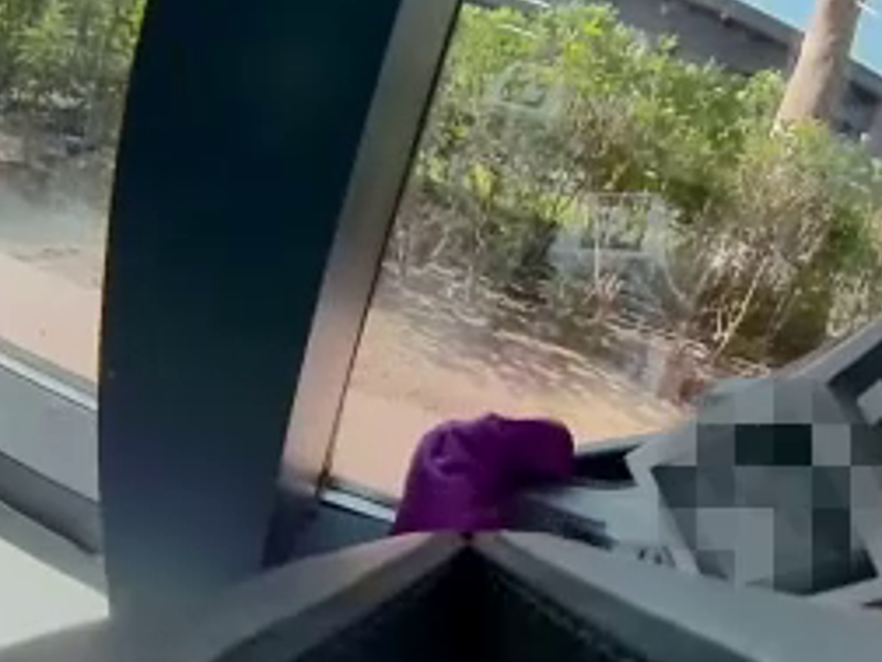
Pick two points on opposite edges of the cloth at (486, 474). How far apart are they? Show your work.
True size ≈ 8.0 cm
Opposite edges: (407, 474), (572, 474)
Size in pixels = 572 - 407 = 165 px
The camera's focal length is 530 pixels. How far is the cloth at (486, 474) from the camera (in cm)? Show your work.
Distance from the camera = focal length * true size / size in pixels = 530 * 8.0 / 165 = 25.7 cm
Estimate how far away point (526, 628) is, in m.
0.086
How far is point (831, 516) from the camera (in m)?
0.121
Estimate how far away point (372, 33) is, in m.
0.126
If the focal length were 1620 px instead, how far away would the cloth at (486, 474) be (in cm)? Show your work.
Distance from the camera = focal length * true size / size in pixels = 1620 * 8.0 / 165 = 78.5 cm
